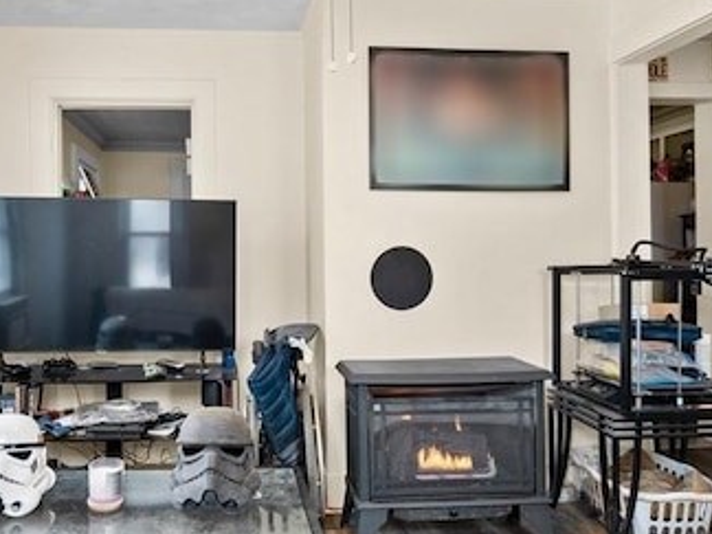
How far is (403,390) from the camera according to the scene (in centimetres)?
305

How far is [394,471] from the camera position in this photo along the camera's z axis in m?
2.98

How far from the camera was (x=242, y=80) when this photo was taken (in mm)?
4051

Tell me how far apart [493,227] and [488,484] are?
4.26 feet

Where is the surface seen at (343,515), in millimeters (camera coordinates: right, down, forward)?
(-63, 1179, 3297)

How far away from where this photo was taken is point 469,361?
3449 mm

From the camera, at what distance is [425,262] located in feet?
11.8

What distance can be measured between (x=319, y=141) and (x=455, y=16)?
909 mm

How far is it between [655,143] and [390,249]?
13.7 ft

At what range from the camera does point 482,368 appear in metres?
3.22

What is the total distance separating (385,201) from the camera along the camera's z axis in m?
3.57

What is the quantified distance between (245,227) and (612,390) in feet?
6.76

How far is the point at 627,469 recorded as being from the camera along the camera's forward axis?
354 centimetres

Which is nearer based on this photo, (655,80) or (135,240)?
(135,240)

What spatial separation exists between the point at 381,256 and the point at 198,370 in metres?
1.09

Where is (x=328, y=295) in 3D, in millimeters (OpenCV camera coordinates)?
(-146, 146, 3488)

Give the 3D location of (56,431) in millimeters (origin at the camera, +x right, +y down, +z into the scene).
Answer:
(-1369, 751, 3037)

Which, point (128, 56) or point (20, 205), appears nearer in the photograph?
point (20, 205)

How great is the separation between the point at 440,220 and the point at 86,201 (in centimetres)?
175

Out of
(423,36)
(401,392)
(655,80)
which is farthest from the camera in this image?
(655,80)

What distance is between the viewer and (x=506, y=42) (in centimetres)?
375

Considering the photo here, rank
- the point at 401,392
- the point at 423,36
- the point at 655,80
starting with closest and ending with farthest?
the point at 401,392 → the point at 423,36 → the point at 655,80

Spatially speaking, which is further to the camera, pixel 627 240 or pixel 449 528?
pixel 627 240
